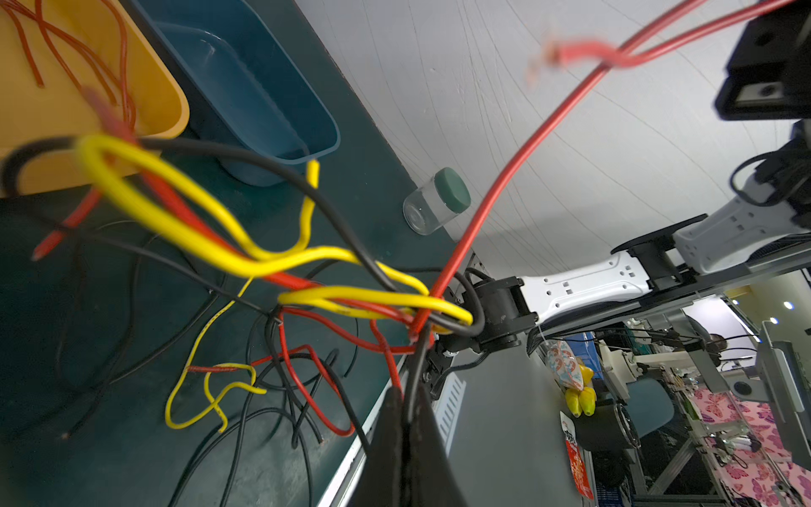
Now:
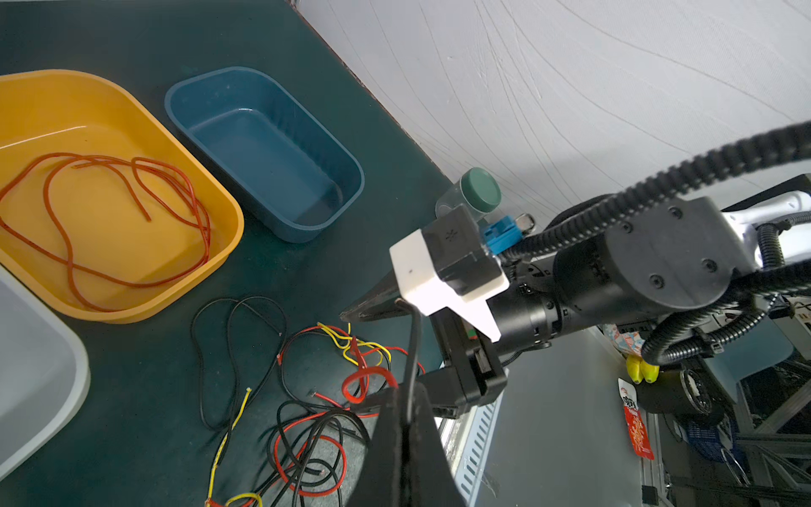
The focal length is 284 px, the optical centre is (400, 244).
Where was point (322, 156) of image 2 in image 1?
[293, 110]
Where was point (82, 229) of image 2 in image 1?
out of view
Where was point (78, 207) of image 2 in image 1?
out of view
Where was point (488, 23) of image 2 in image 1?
[472, 45]
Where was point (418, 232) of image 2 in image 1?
moved
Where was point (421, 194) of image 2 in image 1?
[390, 188]
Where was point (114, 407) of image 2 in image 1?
out of view
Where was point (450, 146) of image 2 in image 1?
[421, 156]
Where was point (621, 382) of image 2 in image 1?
[562, 415]
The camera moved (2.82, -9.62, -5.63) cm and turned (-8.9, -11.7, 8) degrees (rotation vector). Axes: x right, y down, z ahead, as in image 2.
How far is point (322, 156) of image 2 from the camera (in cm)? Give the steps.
Match in image 1: (293, 110)
Lens distortion: small, but non-square pixels can throw off triangulation
Depth: about 46.8 cm
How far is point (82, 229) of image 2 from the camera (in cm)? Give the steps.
Match in image 1: out of view, so can't triangulate
Depth: about 29.3 cm
